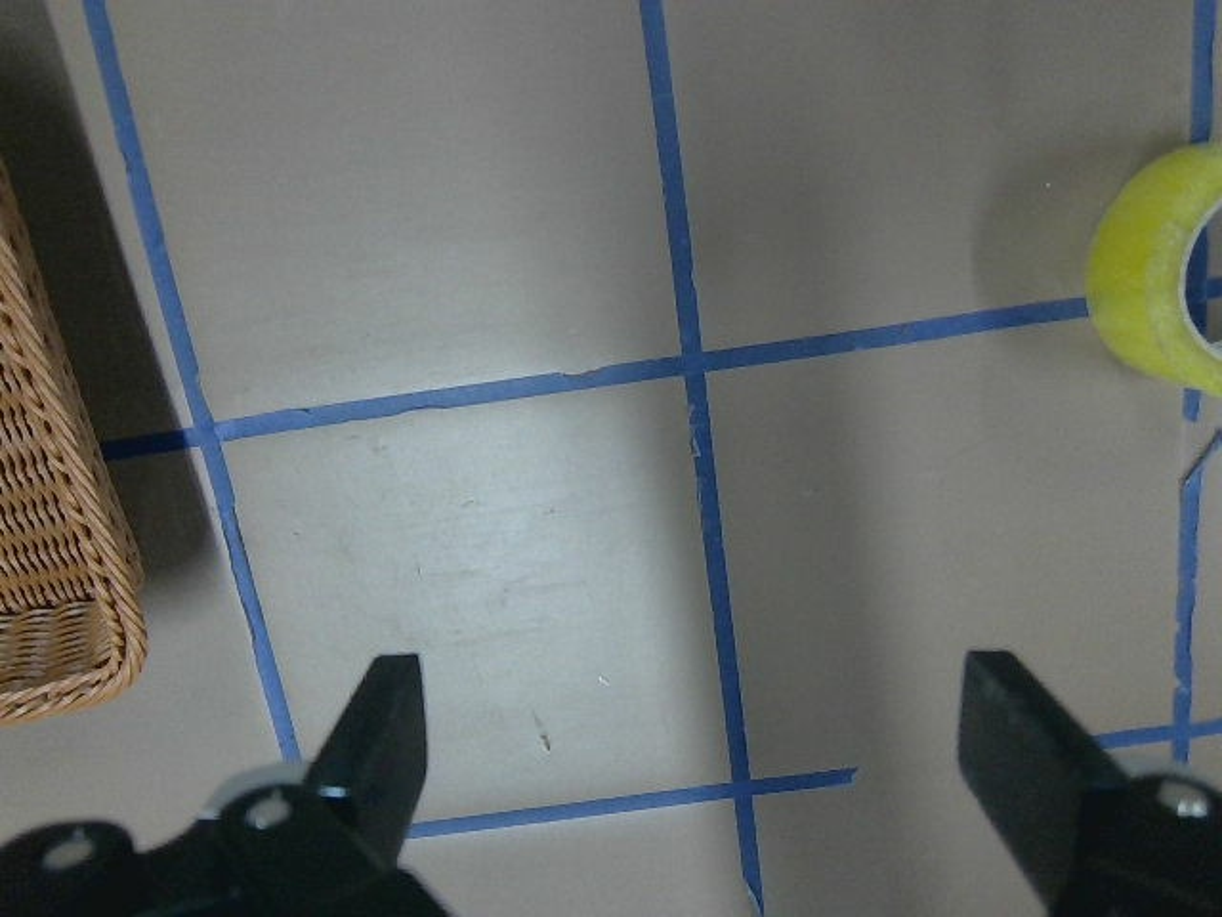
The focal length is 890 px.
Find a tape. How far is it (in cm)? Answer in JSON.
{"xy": [1152, 224], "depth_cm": 37.2}
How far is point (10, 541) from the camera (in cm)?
42.4
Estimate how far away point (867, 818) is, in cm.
49.4
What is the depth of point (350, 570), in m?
0.451
